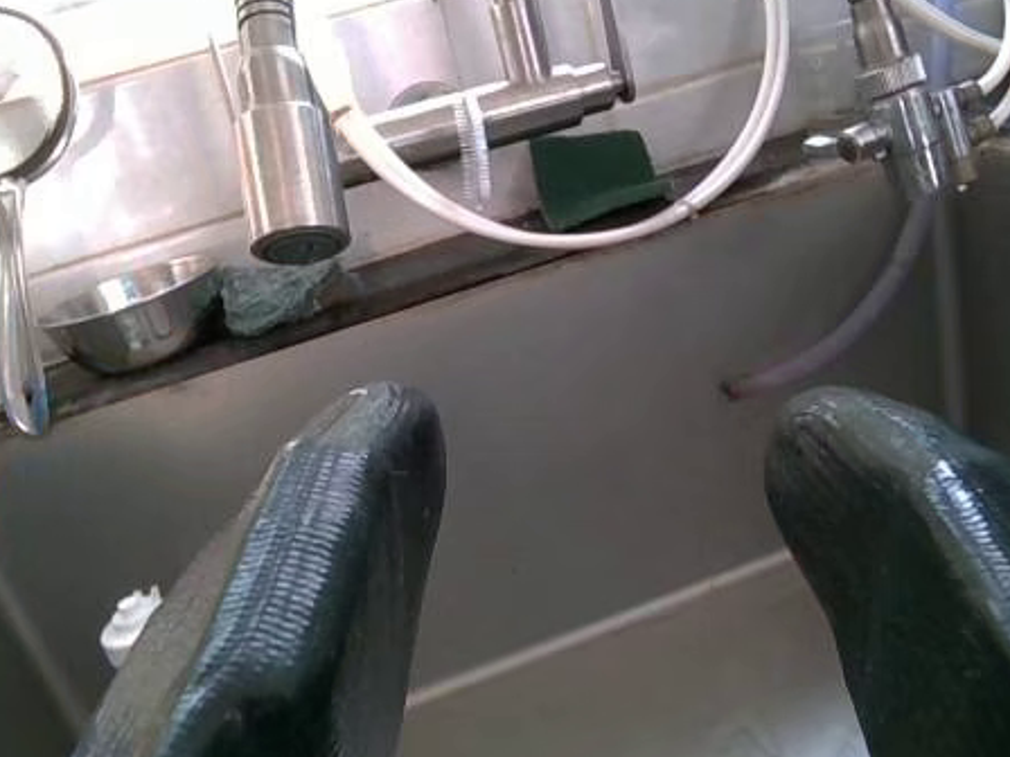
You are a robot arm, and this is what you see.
narrower than 2 inches, the polished steel bowl at (x=145, y=316)? Return a boolean. false
Estimate the distance between the camera and the polished steel bowl at (x=145, y=316). Measure in inches. Number only. 16
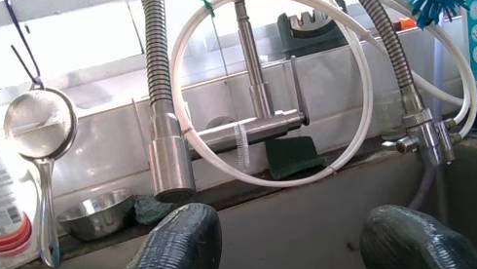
Estimate the distance between the camera and the polished steel bowl. Measure in inches. Number only. 16
